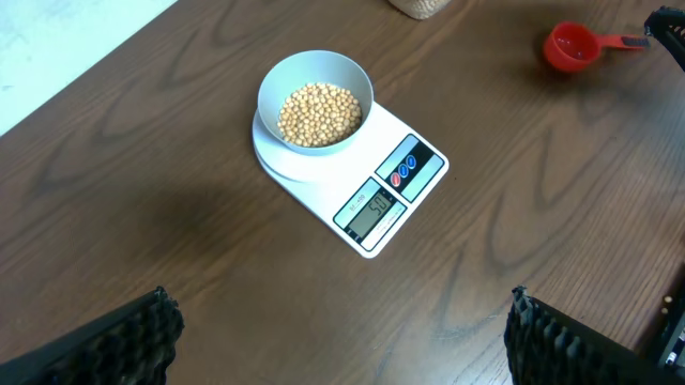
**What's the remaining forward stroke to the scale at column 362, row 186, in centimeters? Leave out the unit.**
28.9

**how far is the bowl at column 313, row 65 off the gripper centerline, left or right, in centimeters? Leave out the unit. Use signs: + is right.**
-3.6

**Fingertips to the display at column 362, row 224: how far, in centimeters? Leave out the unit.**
29.2

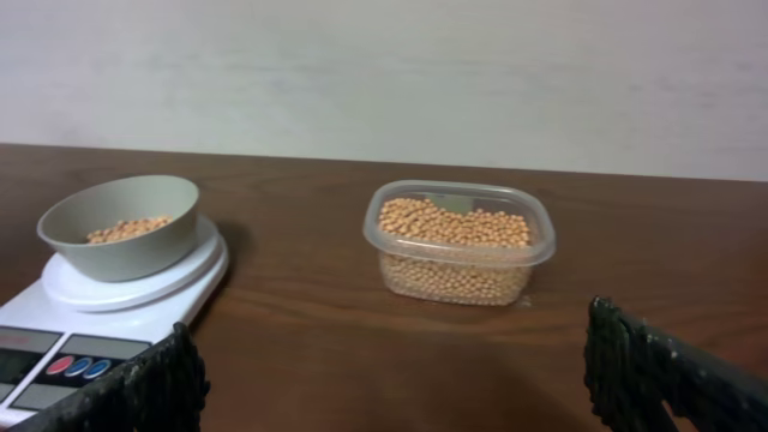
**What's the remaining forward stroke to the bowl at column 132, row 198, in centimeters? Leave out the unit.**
28.1

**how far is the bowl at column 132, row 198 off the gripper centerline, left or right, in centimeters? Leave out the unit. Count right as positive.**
-24.7

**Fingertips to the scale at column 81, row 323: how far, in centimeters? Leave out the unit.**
31.6

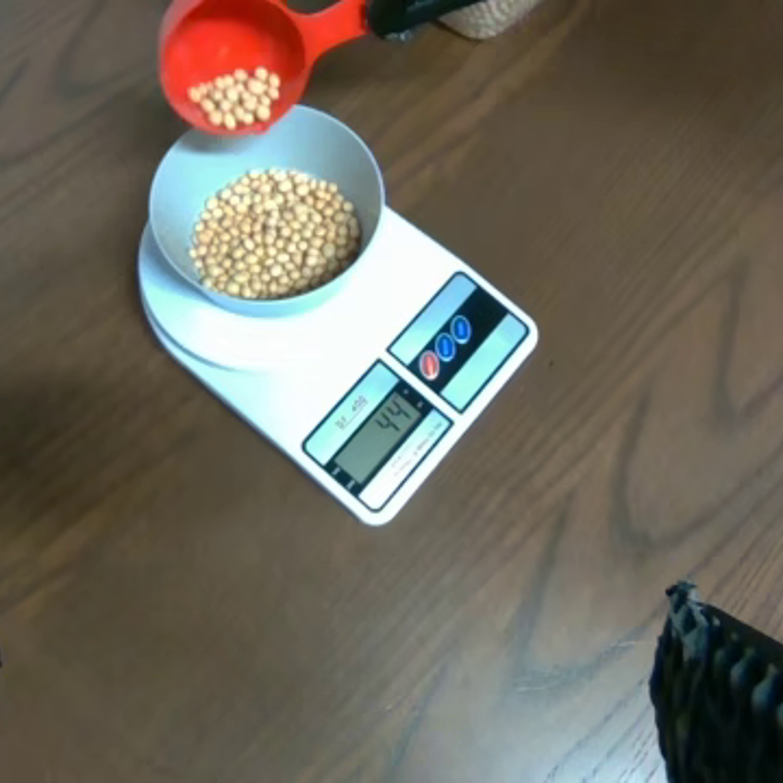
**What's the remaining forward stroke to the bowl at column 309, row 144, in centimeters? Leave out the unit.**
34.5

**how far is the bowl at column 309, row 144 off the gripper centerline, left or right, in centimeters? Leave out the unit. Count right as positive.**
-0.9

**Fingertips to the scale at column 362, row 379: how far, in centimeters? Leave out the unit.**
30.5

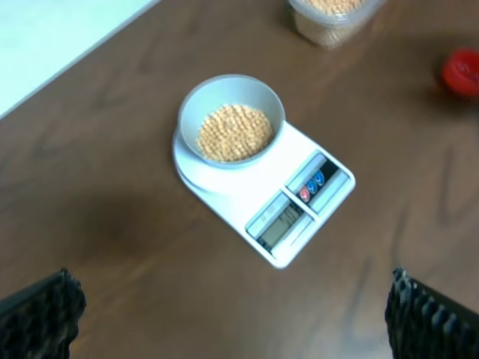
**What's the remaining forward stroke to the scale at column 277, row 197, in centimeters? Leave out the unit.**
27.7

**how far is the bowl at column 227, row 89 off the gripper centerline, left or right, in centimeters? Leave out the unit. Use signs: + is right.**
-1.2

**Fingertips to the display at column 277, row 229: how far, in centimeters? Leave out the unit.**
29.6

